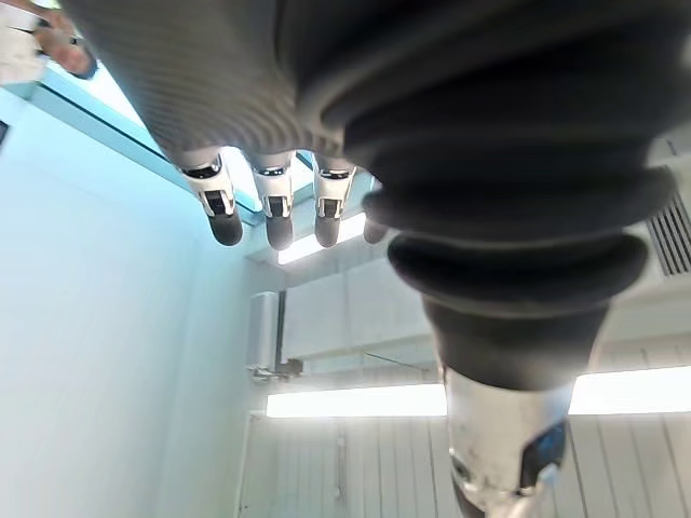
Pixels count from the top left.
Of pixel [354, 96] and pixel [447, 334], which one is farther from the camera?
Pixel [447, 334]
Check: pixel [395, 121] nearer than 1.1 inches to camera? (Y/N)
N
Say the depth of pixel [583, 362]. Use inches.
2.8 inches
What's the camera's distance to pixel [569, 352]? Use inches.
2.7 inches
Checking: how far is pixel [354, 96] from pixel [114, 49]? Use inches.
1.8 inches
Tell me the distance between pixel [395, 121] and pixel [472, 182]. Use inches.
0.6 inches
Find the depth of pixel [472, 182]. Use inches.
2.1 inches
